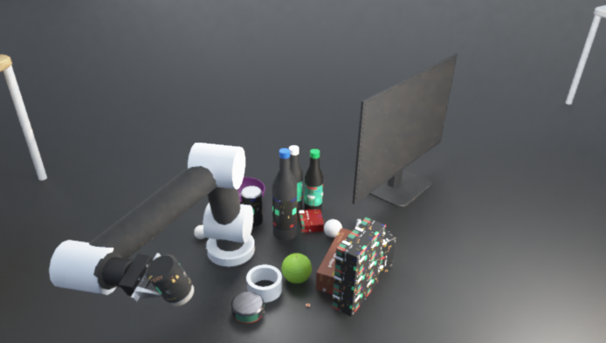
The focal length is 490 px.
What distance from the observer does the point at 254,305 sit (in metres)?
1.249

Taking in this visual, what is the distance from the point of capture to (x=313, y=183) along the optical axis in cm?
157.2

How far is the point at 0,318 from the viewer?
123.8 centimetres

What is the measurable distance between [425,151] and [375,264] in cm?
70.3

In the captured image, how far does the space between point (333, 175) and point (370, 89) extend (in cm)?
90.0

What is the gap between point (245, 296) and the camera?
1.275 m

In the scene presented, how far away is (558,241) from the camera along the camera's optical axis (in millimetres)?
1548

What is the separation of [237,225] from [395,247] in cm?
49.9

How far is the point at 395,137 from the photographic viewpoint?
1.620 m

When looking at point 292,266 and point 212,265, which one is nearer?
point 292,266

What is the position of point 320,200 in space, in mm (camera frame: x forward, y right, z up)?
(1622, 60, -96)

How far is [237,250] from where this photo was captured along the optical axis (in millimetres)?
1431

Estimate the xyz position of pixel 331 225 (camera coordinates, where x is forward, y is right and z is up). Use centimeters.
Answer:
(151.2, 8.8, -16.8)

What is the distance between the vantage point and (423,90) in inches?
64.83

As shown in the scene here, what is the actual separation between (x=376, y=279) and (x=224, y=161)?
1.764ft
